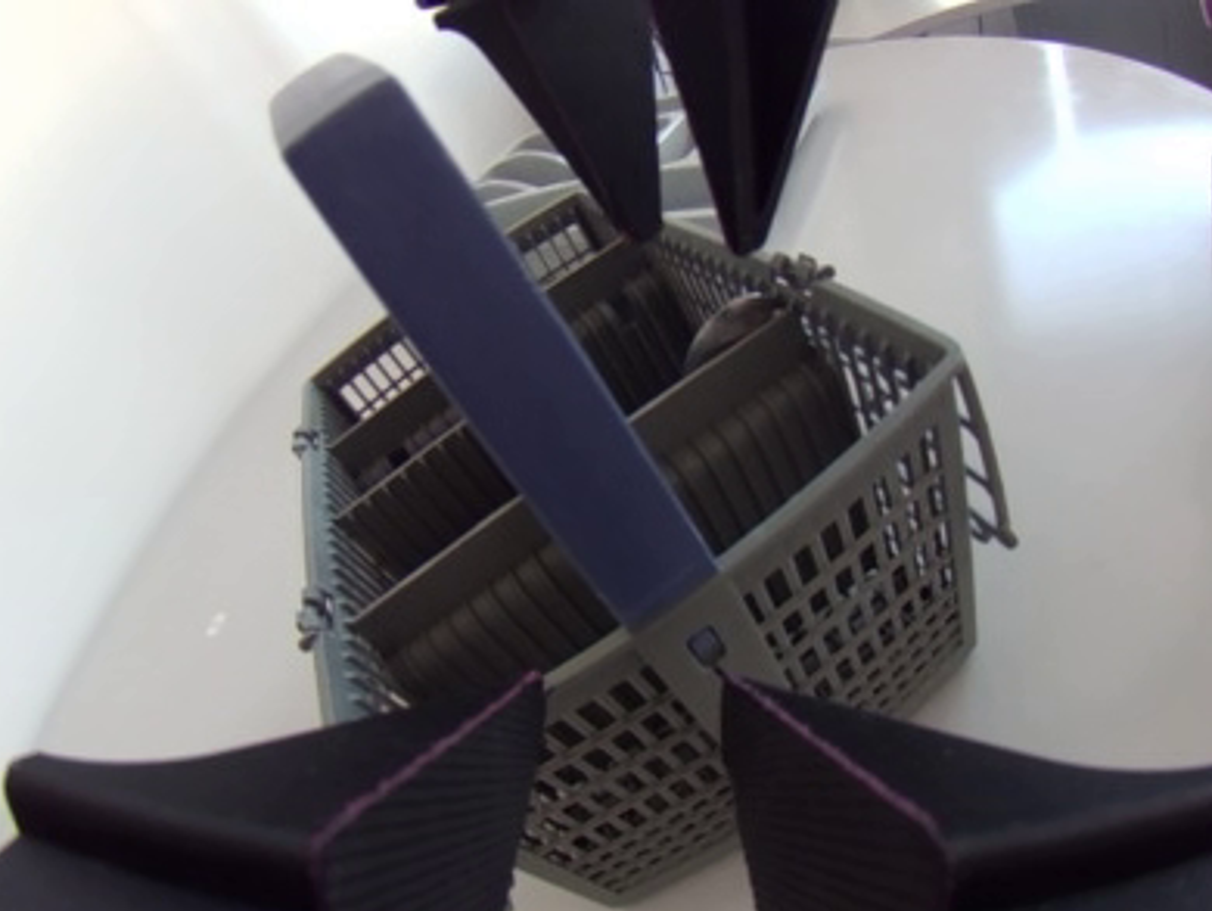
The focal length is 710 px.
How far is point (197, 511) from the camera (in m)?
0.585
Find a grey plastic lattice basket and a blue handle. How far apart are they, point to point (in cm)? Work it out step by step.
Grey plastic lattice basket: at (806, 433), depth: about 18.3 cm
Blue handle: at (380, 175), depth: about 7.2 cm
Offset in the image plane: about 7.9 cm
Depth offset = 18.3 - 7.2 = 11.1 cm
Distance = sqrt(offset in the image plane^2 + depth offset^2) = sqrt(7.9^2 + 11.1^2) = 13.6 cm
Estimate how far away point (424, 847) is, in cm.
6.1
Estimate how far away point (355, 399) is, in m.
0.282
